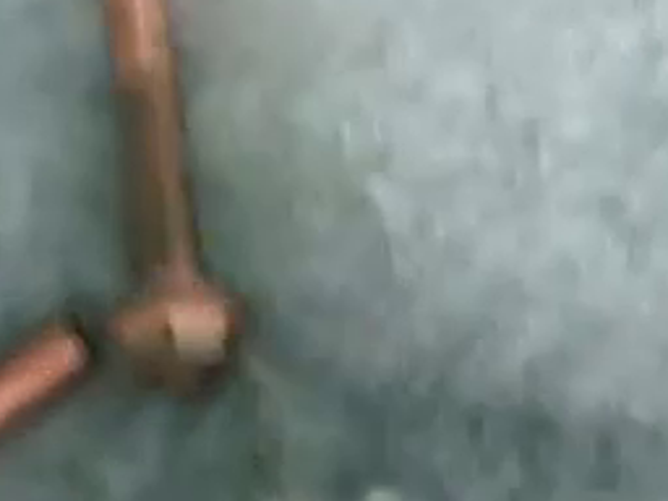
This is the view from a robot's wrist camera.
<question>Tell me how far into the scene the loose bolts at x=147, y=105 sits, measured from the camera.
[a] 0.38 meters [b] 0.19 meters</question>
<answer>b</answer>
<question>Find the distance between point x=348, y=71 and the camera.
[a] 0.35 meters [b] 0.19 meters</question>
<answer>b</answer>
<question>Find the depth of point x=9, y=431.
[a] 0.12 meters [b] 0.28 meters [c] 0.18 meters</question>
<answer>c</answer>
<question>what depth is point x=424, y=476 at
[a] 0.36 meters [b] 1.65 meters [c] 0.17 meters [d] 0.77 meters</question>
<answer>c</answer>
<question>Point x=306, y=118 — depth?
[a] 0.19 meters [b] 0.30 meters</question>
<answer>a</answer>
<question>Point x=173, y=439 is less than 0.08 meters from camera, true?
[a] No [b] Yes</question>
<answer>a</answer>
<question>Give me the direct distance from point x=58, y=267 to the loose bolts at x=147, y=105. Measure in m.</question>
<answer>0.03 meters</answer>
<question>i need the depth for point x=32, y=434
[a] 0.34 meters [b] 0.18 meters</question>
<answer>b</answer>
